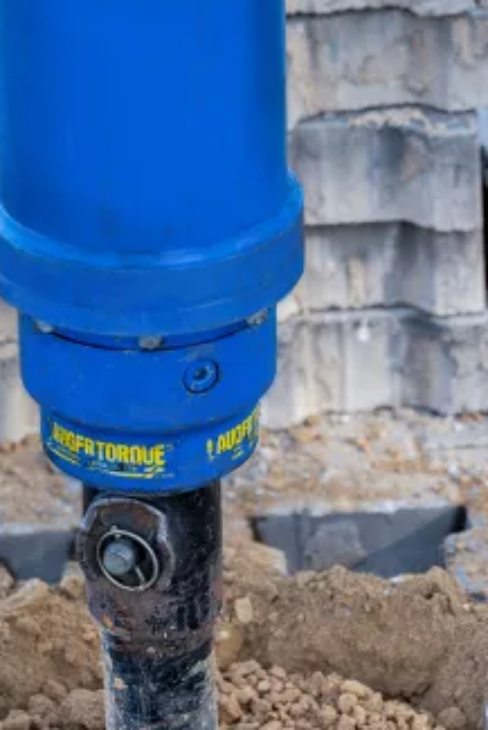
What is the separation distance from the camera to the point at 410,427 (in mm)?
5448

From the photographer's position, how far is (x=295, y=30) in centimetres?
503

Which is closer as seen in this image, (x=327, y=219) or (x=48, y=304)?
(x=48, y=304)

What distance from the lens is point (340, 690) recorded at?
4476mm

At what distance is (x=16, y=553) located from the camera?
5162 mm

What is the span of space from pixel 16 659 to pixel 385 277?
1244 millimetres

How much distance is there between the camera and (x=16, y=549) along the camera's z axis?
16.9 feet

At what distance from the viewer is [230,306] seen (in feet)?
11.5

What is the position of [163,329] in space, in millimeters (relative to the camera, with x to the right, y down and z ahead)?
(-109, -49, 3470)

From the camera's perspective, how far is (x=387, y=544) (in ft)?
17.1

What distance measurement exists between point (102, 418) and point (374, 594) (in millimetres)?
1240

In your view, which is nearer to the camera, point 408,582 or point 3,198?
point 3,198

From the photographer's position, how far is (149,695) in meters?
4.03

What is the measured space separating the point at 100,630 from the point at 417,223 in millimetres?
1360

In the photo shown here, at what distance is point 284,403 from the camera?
540 centimetres

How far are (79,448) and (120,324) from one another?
11.1 inches

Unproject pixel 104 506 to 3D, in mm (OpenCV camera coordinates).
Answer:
(-205, 208, 3781)

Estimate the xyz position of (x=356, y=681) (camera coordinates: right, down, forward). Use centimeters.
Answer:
(20, 56, 458)

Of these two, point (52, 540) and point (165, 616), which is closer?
point (165, 616)

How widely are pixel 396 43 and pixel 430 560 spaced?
104cm

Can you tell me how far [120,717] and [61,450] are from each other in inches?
22.6
